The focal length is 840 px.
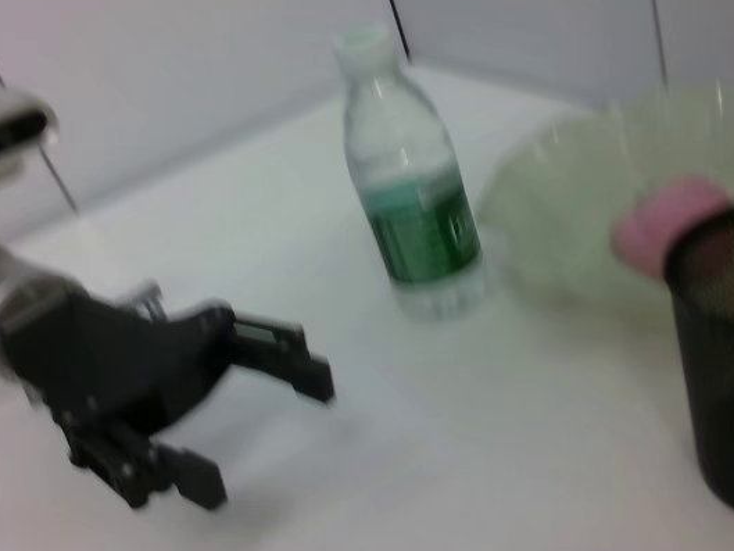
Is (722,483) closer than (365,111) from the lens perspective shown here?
Yes

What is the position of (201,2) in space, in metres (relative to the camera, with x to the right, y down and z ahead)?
(-0.163, -0.271, 0.833)

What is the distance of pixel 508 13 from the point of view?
0.736m

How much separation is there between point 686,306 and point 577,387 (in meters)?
0.133

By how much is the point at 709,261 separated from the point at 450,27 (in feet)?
1.870

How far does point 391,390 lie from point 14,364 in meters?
0.191

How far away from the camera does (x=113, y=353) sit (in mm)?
360

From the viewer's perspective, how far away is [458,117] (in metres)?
0.749

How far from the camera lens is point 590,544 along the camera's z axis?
0.341 metres

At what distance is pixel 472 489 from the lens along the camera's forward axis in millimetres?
384

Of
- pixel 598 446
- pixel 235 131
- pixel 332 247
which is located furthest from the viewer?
pixel 235 131

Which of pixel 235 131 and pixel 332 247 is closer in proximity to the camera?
pixel 332 247

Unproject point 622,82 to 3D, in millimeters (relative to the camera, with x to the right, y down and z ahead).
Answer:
(199, -151, 654)

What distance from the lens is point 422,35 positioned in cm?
89.7

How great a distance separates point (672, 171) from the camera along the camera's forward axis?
0.533 metres

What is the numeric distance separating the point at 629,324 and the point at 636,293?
0.039 meters

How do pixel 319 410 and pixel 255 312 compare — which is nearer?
pixel 319 410

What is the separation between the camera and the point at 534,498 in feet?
1.210

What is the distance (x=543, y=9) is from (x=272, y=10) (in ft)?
0.997

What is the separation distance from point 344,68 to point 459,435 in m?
0.194

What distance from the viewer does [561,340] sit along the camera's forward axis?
451 mm

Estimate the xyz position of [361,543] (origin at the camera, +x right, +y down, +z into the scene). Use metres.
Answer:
(-0.002, 0.119, 0.379)

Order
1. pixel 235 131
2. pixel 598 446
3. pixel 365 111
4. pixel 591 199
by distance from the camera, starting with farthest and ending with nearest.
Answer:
pixel 235 131 > pixel 591 199 > pixel 365 111 > pixel 598 446
